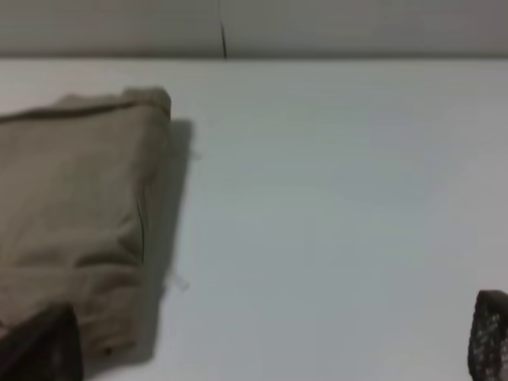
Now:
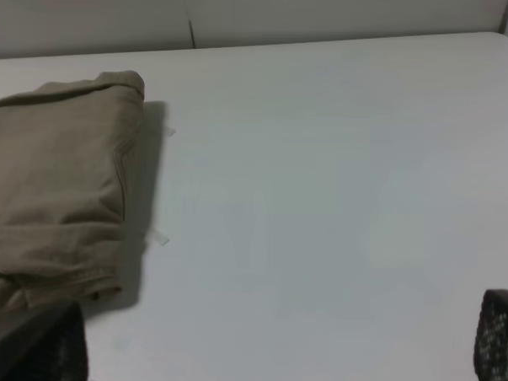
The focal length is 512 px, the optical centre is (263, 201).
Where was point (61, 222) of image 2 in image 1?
[74, 265]
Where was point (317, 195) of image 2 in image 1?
[353, 240]
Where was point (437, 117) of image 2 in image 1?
[488, 155]
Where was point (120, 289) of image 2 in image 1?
[135, 344]
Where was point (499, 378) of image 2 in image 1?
on the gripper
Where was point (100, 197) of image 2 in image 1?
[118, 236]
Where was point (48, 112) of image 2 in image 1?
[66, 130]
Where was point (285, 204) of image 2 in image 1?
[318, 248]
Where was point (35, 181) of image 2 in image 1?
[49, 214]
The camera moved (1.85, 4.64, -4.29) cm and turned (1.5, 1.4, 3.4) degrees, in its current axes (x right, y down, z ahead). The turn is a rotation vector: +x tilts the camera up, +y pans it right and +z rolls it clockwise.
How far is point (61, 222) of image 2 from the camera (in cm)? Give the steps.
Same point in image 1: (74, 265)
Lens distortion: small
Without the rotation = (74, 265) rotated by (-1.5, -1.4, -3.4) degrees = (63, 291)
Disparity in y = 291 − 222 = 69 px
Pixels from centre = 291 − 201 = 90 px
Depth = (focal length × move down − pixels from centre × move ahead) ÷ disparity = (512 × 4.64 − 90 × (-4.29)) ÷ 69 = (2375.68 − (-386.1)) ÷ 69 = 2761.78 ÷ 69 = 40.0 cm
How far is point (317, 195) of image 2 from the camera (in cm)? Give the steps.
Same point in image 1: (353, 240)
Lens distortion: small
Without the rotation = (353, 240) rotated by (-1.5, -1.4, -3.4) degrees = (343, 248)
Disparity in y = 248 − 195 = 53 px
Pixels from centre = 248 − 201 = 47 px
Depth = (focal length × move down − pixels from centre × move ahead) ÷ disparity = (512 × 4.64 − 47 × (-4.29)) ÷ 53 = (2375.68 − (-201.63)) ÷ 53 = 2577.31 ÷ 53 = 48.6 cm
